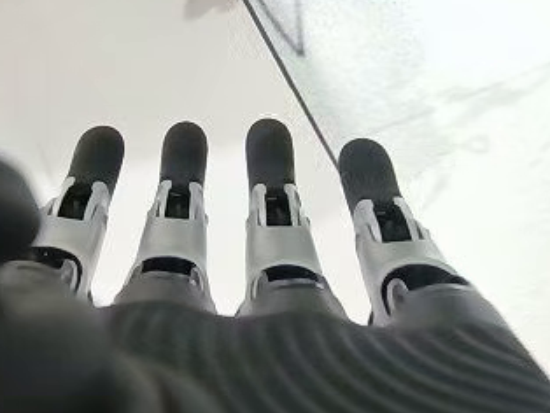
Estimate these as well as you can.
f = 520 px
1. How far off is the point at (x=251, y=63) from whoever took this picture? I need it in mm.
438
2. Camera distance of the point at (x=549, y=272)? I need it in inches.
25.1
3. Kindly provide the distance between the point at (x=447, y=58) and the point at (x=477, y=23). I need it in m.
0.041
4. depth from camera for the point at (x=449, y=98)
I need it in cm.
56.3
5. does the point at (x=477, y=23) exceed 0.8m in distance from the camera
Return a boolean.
False
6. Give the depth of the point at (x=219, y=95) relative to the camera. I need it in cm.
38.4
